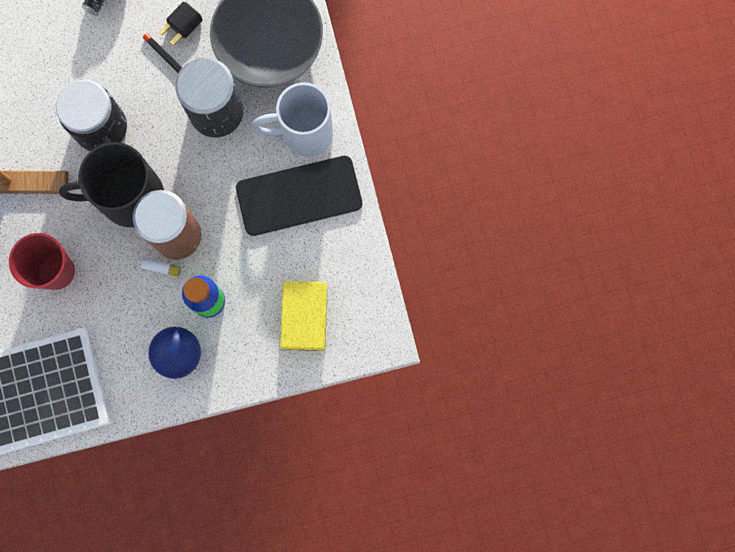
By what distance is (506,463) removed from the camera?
2266 millimetres

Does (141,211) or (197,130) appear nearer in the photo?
(141,211)

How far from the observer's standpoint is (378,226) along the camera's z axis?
139.8cm

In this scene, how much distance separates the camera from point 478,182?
2.370m

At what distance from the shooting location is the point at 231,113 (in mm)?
1357

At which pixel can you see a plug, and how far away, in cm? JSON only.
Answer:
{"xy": [182, 21], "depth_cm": 142.2}

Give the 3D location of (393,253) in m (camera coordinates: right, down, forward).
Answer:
(0.059, -0.051, 2.344)

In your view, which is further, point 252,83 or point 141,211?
point 252,83

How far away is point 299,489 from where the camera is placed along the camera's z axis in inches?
88.96

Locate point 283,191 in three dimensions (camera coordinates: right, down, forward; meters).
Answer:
(-0.113, -0.113, 1.398)

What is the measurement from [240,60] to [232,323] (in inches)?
14.22

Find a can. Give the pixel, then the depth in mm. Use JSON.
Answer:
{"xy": [167, 224], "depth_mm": 1275}

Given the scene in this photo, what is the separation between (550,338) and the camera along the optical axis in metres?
2.310

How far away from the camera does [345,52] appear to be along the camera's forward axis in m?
2.423

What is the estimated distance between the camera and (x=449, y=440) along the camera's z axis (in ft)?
7.463

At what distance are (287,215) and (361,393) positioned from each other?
0.966 meters

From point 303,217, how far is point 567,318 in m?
1.079

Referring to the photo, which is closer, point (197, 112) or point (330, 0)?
point (197, 112)

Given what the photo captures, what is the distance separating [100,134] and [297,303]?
1.095 ft
